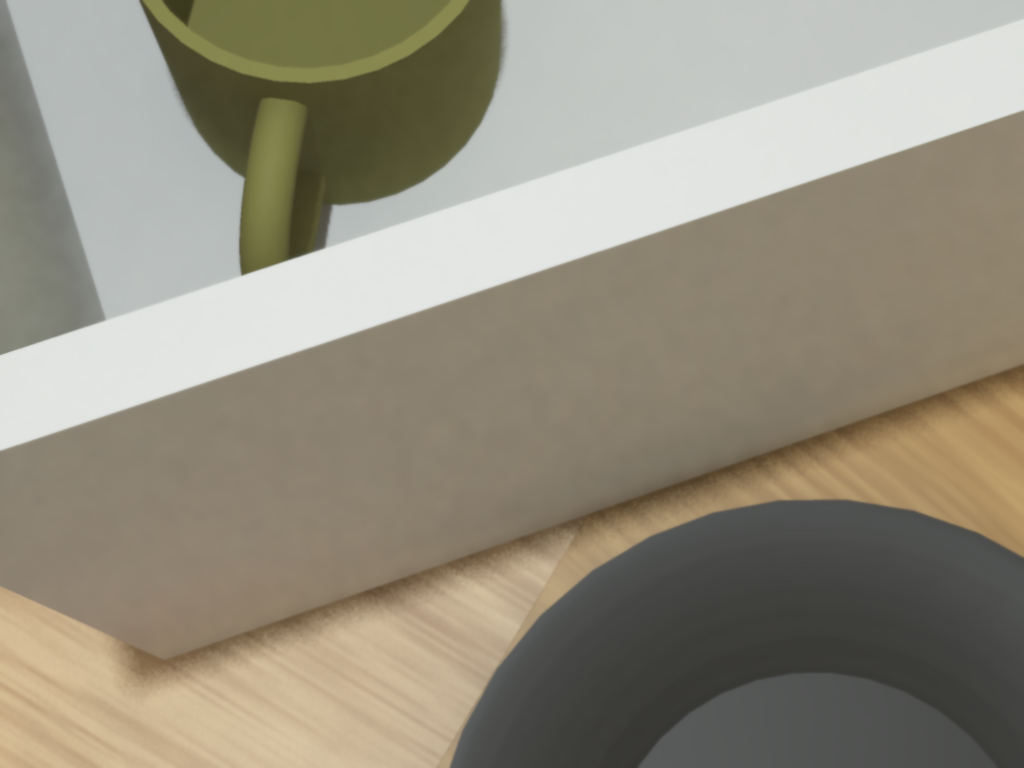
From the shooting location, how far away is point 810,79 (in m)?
0.449

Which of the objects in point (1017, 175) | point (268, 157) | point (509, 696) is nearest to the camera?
point (1017, 175)

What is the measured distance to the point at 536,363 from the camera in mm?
259

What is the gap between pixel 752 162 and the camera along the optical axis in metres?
0.216

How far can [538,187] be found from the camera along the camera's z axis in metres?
0.215

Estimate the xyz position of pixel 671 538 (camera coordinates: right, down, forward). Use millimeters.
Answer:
(35, 34, 414)

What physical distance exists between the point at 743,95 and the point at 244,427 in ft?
0.789

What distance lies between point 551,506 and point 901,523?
0.079m

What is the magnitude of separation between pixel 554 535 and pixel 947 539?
0.086 m

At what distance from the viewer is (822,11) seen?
453 mm

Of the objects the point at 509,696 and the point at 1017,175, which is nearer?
the point at 1017,175

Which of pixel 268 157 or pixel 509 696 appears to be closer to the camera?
pixel 268 157

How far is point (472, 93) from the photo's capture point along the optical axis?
1.378 ft

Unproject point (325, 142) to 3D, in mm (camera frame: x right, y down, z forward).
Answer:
(-39, -51, 400)

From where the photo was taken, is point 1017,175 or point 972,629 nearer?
point 1017,175

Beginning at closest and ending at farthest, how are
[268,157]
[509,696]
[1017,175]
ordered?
[1017,175]
[268,157]
[509,696]

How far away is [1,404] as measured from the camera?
0.687 ft

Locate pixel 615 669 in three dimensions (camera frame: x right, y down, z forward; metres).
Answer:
(0.022, 0.062, 0.412)

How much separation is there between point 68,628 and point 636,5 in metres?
0.195

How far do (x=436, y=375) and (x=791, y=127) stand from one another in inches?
2.26

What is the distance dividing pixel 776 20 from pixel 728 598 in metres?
0.139

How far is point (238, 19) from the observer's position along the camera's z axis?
447 mm

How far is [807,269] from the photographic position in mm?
261
